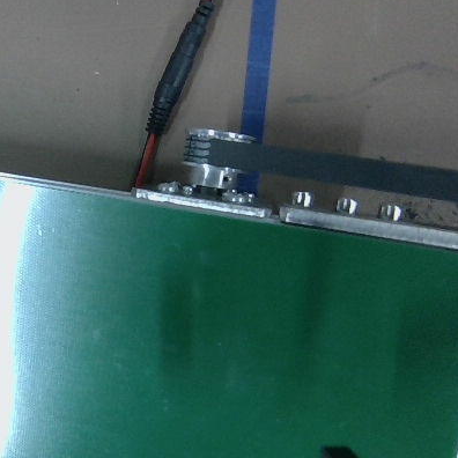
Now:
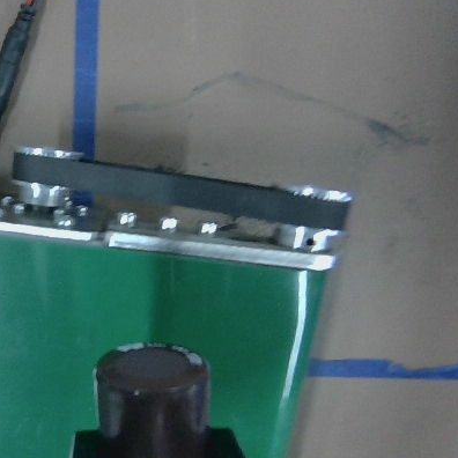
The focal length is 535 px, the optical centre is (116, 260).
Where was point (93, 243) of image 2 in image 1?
[267, 219]
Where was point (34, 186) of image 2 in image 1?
[205, 167]
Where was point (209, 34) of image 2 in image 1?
[393, 22]
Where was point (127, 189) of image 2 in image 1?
[304, 169]
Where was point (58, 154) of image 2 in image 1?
[231, 136]
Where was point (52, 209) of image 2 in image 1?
[221, 192]
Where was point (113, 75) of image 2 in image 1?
[287, 67]
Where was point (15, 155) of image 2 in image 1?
[188, 138]
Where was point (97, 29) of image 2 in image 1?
[273, 22]
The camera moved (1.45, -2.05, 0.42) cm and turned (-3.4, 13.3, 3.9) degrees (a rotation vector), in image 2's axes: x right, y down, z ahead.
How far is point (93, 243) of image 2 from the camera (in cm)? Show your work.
Match in image 1: (267, 219)
Lens distortion: small
Corrected for the turn = (267, 219) rotated by (3.4, -13.3, -3.9) degrees = (136, 183)
Disparity in y = 183 - 243 = -60 px
Pixels from centre = 183 - 260 = -77 px
Depth = (focal length * move down - pixels from centre * move ahead) / disparity = (535 * (-2.05) - (-77) * 0.42) / (-60) = (-1096.75 - (-32.34)) / (-60) = -1064.41 / (-60) = 17.7 cm
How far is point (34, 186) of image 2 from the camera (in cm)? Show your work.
Match in image 1: (205, 167)
Lens distortion: small
Corrected for the turn = (205, 167) rotated by (3.4, -13.3, -3.9) degrees = (73, 133)
Disparity in y = 133 - 186 = -53 px
Pixels from centre = 133 - 260 = -127 px
Depth = (focal length * move down - pixels from centre * move ahead) / disparity = (535 * (-2.05) - (-127) * 0.42) / (-53) = (-1096.75 - (-53.34)) / (-53) = -1043.41 / (-53) = 19.7 cm
